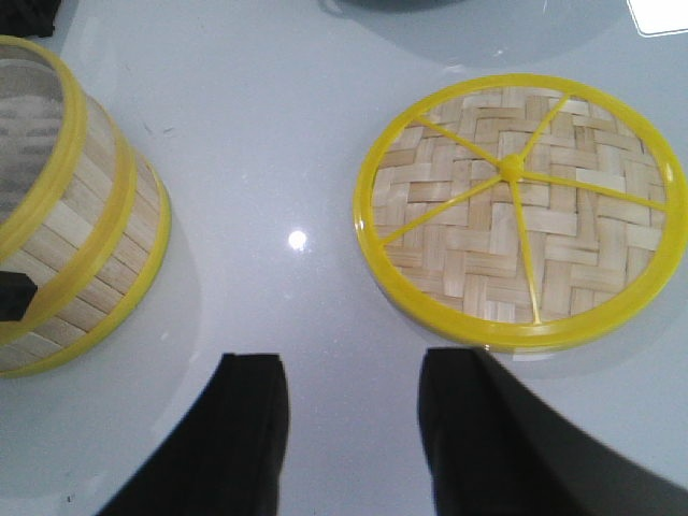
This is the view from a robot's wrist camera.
Distance from camera: which is greater, pixel (396,52) or pixel (368,184)?
=> Pixel (396,52)
Which of these two is further from the camera: pixel (441,406), pixel (538,160)?
=> Pixel (538,160)
How long would a straight line from pixel (170,406) to pixel (125,242) be, in millimeters?
=> 120 mm
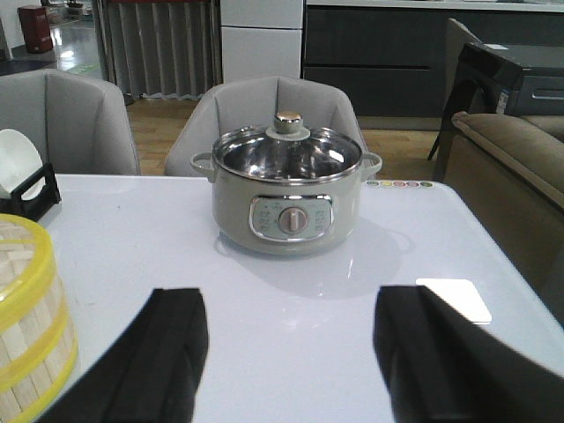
Distance from camera: which is greater, pixel (532,203) or pixel (412,257)?
=> Pixel (532,203)
Which of these two is further from the camera: pixel (397,222), pixel (219,269)?
=> Pixel (397,222)
How long would a straight line from pixel (379,253) to pixel (219,269) be, in millimeters?
=> 255 mm
